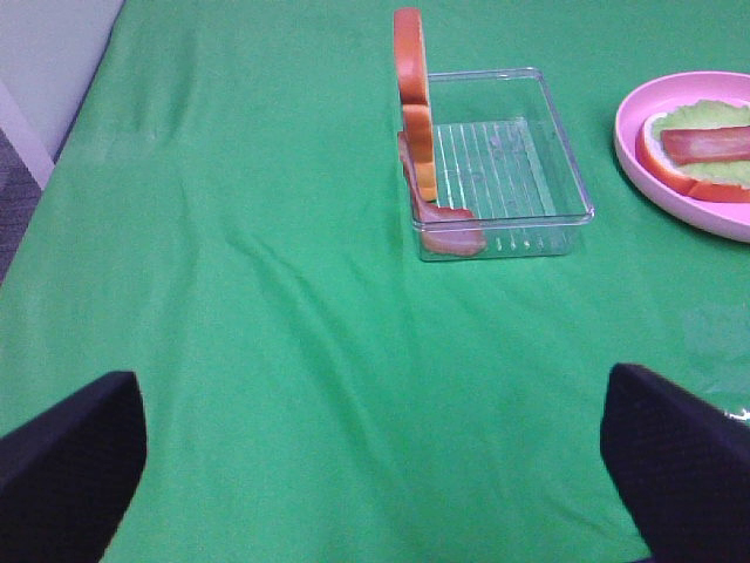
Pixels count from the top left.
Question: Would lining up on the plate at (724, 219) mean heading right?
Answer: yes

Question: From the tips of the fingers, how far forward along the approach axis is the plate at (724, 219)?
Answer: 31 cm

